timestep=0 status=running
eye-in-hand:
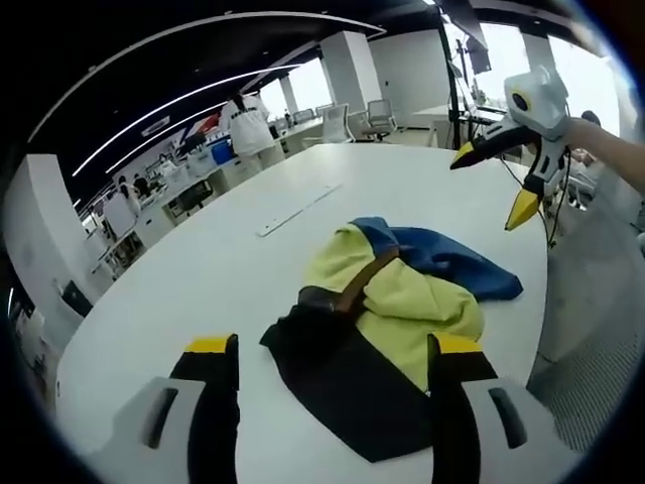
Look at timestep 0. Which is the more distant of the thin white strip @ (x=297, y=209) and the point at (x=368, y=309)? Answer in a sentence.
Of the thin white strip @ (x=297, y=209) and the point at (x=368, y=309), the camera is farther from the thin white strip @ (x=297, y=209).

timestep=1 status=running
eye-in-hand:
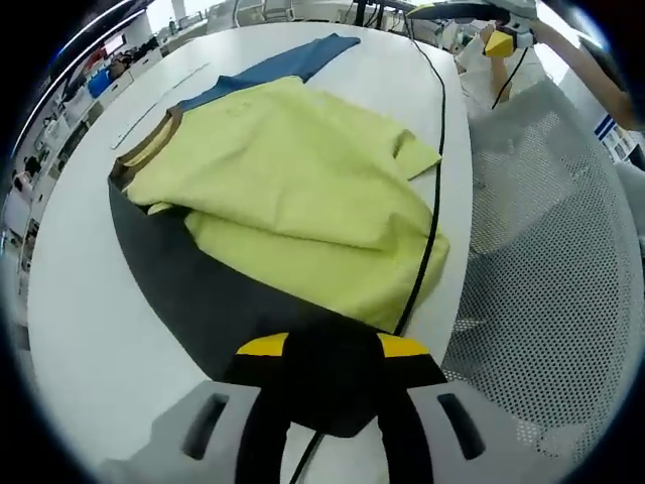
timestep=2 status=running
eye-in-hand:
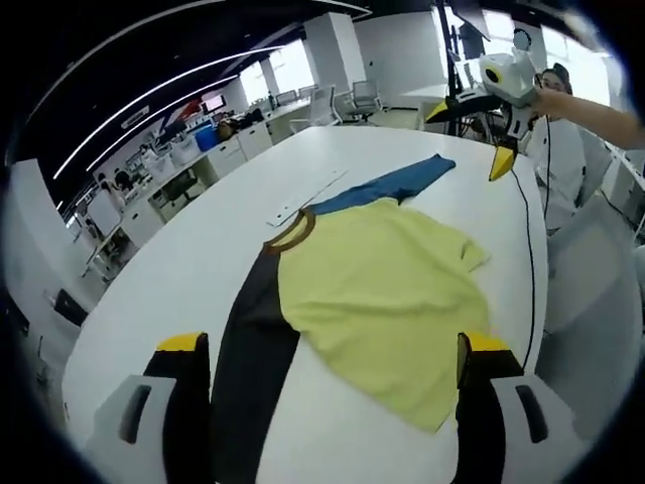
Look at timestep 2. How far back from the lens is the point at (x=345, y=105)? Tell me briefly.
The point at (x=345, y=105) sits 122.3 in from the camera.

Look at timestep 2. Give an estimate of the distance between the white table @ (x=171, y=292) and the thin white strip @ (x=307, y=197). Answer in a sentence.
As the crow flies, the white table @ (x=171, y=292) to the thin white strip @ (x=307, y=197) is 17.4 in.

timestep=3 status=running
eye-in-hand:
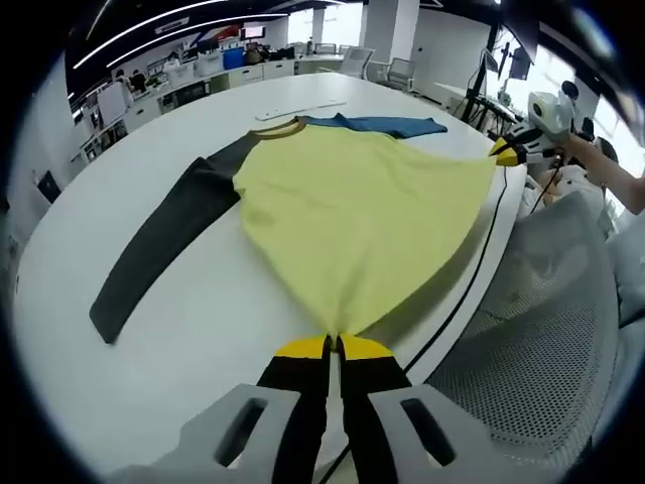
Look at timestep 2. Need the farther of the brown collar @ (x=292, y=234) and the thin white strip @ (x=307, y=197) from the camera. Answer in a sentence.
For the brown collar @ (x=292, y=234) versus the thin white strip @ (x=307, y=197), the deeper object is the thin white strip.

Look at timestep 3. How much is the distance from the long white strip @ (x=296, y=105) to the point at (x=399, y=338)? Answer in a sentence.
In the real scene, the long white strip @ (x=296, y=105) and the point at (x=399, y=338) are separated by 24.8 in, point to point.

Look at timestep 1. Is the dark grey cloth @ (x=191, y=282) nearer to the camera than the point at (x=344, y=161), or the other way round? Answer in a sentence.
From the camera's viewpoint, the closer of the point at (x=344, y=161) and the dark grey cloth @ (x=191, y=282) is the dark grey cloth @ (x=191, y=282).

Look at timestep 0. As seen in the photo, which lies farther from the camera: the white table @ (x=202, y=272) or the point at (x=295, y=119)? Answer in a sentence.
When the white table @ (x=202, y=272) and the point at (x=295, y=119) are compared by camera distance, the farther is the point at (x=295, y=119).

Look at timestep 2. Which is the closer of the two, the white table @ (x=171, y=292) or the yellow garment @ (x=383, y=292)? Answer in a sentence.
Of the two, the white table @ (x=171, y=292) and the yellow garment @ (x=383, y=292), the one nearest the camera is the yellow garment.

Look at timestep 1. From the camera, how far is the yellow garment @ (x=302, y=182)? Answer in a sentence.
Relative to the camera, the yellow garment @ (x=302, y=182) sits at a depth of 6.6 in.

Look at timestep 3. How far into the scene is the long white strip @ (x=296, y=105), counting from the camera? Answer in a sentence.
The long white strip @ (x=296, y=105) has a depth from the camera of 20.8 in.

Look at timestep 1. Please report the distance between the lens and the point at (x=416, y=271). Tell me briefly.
The depth of the point at (x=416, y=271) is 5.4 in.

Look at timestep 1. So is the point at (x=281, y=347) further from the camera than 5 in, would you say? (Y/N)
N

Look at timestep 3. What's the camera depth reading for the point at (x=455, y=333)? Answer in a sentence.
Looking through the camera, the point at (x=455, y=333) is about 7.1 in away.

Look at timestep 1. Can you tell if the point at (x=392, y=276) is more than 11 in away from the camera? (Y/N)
N

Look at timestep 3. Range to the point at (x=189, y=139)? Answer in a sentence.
The image puts the point at (x=189, y=139) at a depth of 15.7 in.

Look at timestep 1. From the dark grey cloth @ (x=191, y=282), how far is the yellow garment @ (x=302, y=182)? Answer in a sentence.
The dark grey cloth @ (x=191, y=282) and the yellow garment @ (x=302, y=182) are 4.6 in apart.

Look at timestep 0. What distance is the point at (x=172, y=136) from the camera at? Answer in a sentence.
The distance between the lens and the point at (x=172, y=136) is 201.5 in.

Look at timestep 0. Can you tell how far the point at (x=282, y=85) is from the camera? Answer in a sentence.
Looking through the camera, the point at (x=282, y=85) is about 214.9 in away.

